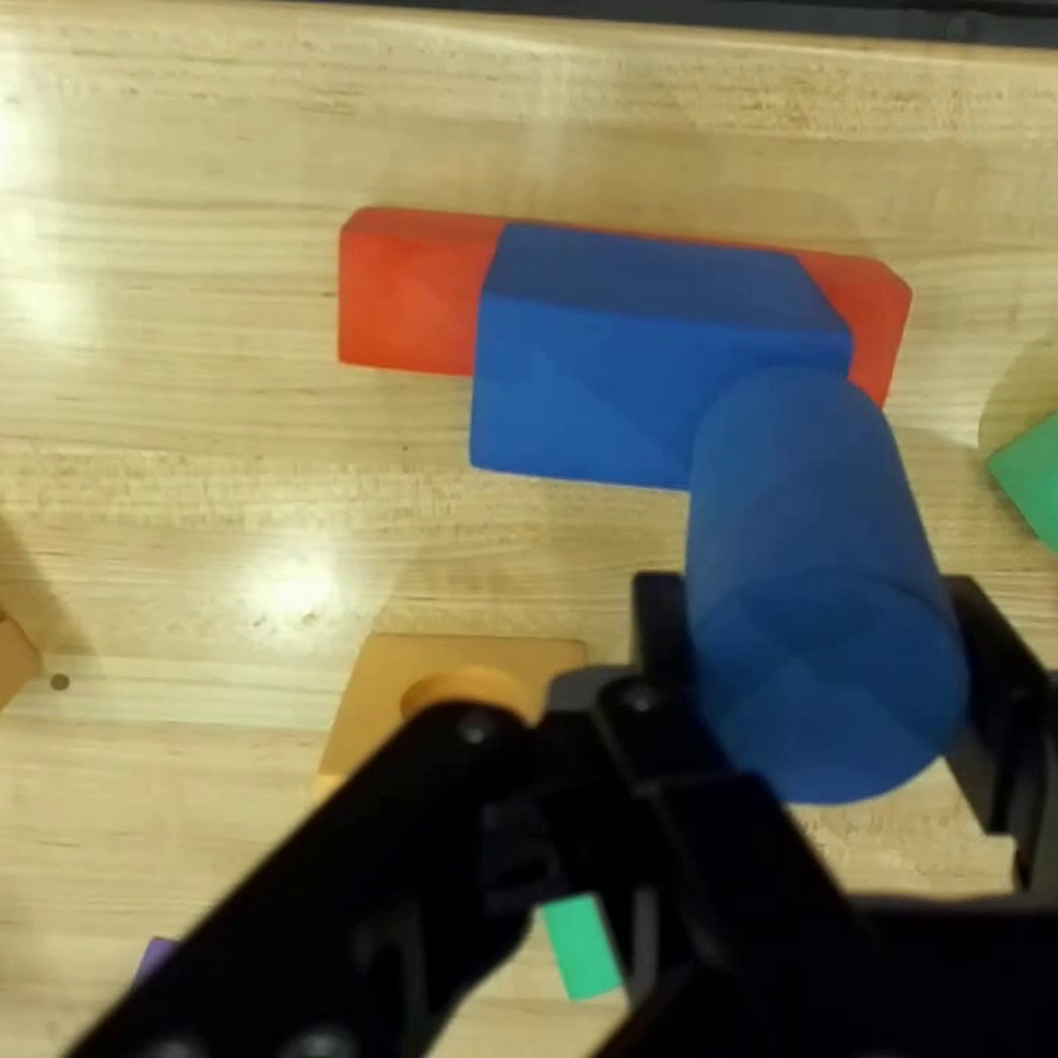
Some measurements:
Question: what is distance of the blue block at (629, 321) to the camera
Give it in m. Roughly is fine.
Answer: 0.21 m, roughly.

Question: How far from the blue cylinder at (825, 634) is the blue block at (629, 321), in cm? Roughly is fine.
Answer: They're about 9 cm apart.

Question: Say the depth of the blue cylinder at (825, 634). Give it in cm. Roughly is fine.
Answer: It's about 14 cm away.

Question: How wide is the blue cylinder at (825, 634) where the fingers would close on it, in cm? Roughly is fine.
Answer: Around 4 cm across.

